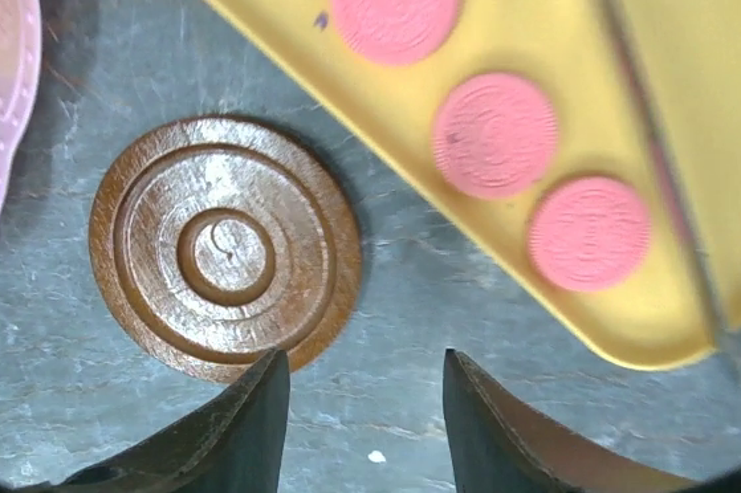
Must the jaws be moved left so they line up with the yellow tray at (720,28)?
A. Yes B. No
B. No

how far the brown saucer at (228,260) from gripper fingers
A. 10.7 centimeters B. 5.6 centimeters
A. 10.7 centimeters

Given the gripper's current pointing direction, how far ahead of the fingertips is the yellow tray?
A. 11.3 centimeters B. 18.9 centimeters
A. 11.3 centimeters

